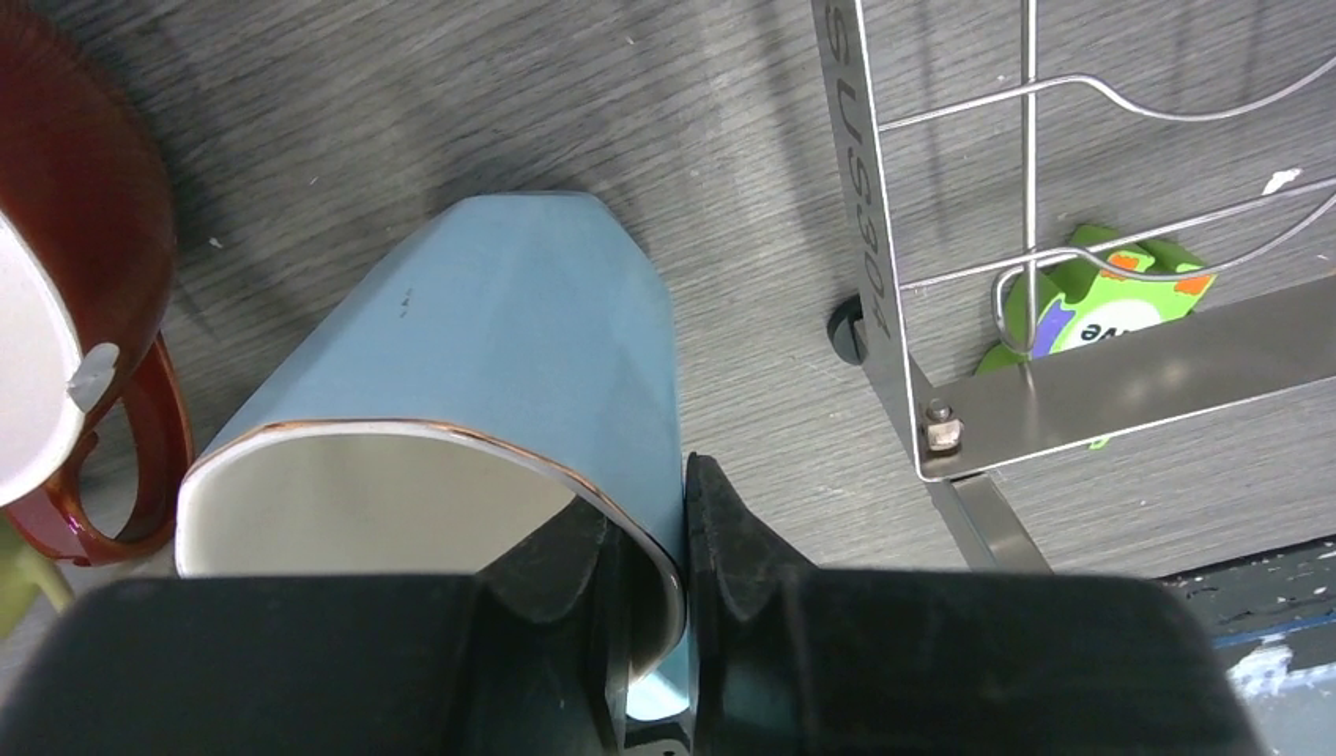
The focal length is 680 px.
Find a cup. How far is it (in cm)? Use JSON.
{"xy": [85, 189], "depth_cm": 12.2}
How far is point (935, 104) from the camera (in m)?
0.180
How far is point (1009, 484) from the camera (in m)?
0.269
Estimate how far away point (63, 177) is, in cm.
11.8
